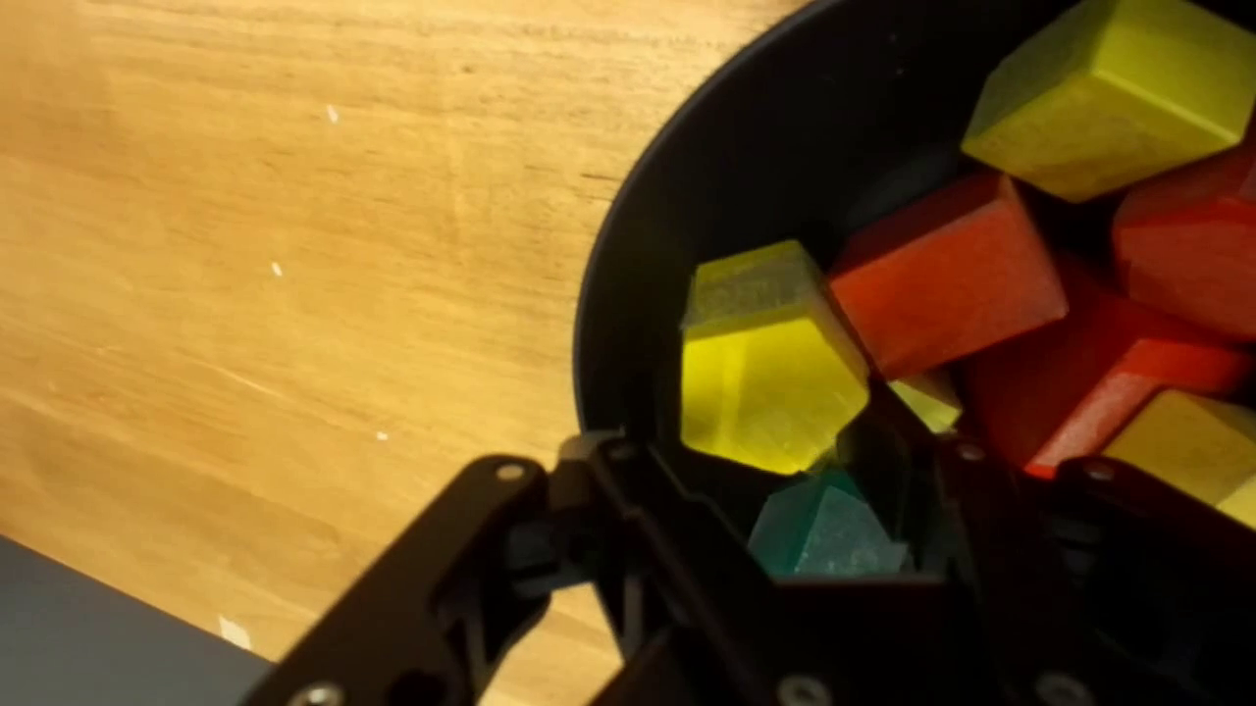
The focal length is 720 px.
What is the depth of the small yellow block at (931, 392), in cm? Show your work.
Physical span ≈ 1.4 cm
Edges: (914, 375), (956, 419)
Span in the image = √((956 − 914)² + (419 − 375)²) = 61 px
Distance from the camera = focal length × physical span ÷ span in the image = 720 × 1.4 ÷ 61 = 16.5 cm
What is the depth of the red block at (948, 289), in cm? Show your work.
Physical span ≈ 3.4 cm
Edges: (910, 206), (975, 349)
Span in the image = √((975 − 910)² + (349 − 206)²) = 157 px
Distance from the camera = focal length × physical span ÷ span in the image = 720 × 3.4 ÷ 157 = 15.6 cm
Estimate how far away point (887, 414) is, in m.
0.145
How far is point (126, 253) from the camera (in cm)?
30.3
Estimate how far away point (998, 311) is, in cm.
14.5
